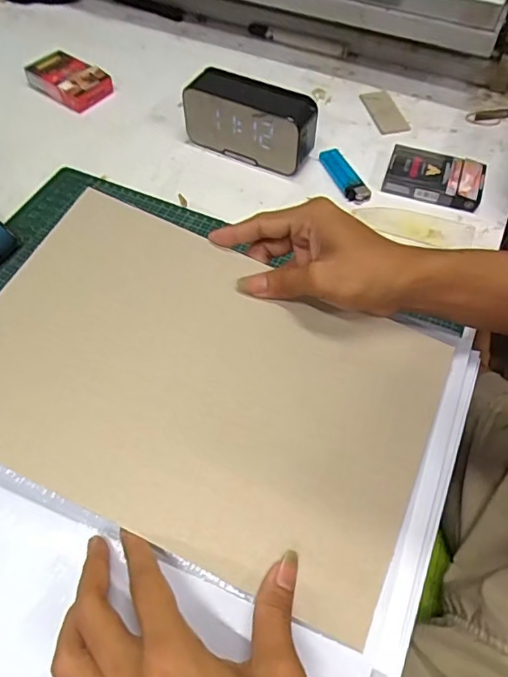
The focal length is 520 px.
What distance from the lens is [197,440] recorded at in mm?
332

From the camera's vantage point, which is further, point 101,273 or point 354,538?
point 101,273

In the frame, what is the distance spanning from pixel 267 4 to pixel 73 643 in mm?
699

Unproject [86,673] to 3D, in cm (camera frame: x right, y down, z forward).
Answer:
(-8.3, 16.5, 25.6)

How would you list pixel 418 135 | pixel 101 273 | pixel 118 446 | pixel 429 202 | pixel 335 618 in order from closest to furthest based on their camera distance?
1. pixel 335 618
2. pixel 118 446
3. pixel 101 273
4. pixel 429 202
5. pixel 418 135

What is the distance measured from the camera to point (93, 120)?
625mm

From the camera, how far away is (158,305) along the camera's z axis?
14.66 inches

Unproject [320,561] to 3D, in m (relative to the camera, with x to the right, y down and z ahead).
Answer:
(0.039, 0.130, 0.303)

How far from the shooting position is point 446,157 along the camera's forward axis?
55.8 cm

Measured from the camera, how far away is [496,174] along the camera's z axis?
1.848ft

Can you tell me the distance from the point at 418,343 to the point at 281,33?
55.4cm

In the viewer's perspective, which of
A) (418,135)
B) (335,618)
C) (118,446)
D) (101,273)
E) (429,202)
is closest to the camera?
(335,618)

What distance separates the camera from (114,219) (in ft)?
1.319

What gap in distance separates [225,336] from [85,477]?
129mm

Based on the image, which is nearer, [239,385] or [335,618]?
[335,618]

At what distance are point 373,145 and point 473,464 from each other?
372mm

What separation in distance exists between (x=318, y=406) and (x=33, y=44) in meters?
0.714

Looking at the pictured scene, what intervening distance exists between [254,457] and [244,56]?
1.998 ft

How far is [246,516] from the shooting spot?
313 mm

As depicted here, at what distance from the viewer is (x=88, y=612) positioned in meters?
0.265

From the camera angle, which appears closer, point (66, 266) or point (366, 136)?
point (66, 266)

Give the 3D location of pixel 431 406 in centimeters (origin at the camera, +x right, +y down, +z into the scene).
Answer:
(12.4, 4.8, 36.4)

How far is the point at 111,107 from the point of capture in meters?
0.640
